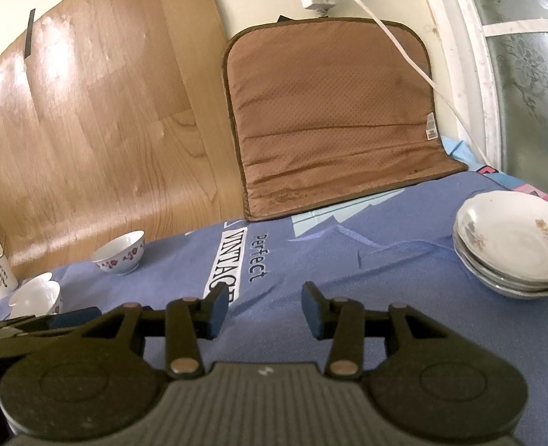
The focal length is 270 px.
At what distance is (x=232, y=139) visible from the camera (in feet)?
1.378

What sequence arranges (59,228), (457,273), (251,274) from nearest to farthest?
(457,273) → (251,274) → (59,228)

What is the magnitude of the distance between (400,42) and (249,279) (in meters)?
0.453

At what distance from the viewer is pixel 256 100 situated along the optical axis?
0.382 meters

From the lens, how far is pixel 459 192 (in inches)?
10.31

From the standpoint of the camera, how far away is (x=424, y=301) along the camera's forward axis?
15.1cm

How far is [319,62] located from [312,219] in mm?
245

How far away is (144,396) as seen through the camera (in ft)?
0.137

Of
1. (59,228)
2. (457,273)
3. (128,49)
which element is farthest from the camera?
(59,228)

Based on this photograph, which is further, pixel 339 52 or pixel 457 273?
pixel 339 52

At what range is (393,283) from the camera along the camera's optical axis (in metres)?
0.174

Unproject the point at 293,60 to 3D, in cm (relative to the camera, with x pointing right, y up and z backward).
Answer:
(3.1, 24.8, -35.7)

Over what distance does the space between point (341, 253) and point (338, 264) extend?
15 millimetres

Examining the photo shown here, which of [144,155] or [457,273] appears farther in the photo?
[144,155]

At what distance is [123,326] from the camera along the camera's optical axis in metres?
0.069

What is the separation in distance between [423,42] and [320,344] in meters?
0.521

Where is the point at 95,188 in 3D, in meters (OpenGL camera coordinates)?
(-0.336, 0.067, -0.426)

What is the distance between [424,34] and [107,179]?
65.8 cm

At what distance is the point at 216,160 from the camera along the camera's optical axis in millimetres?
432

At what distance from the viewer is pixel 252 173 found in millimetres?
427

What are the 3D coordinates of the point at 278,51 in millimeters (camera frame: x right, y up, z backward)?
(9, 261, -351)

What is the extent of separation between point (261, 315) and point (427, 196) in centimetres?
23.4
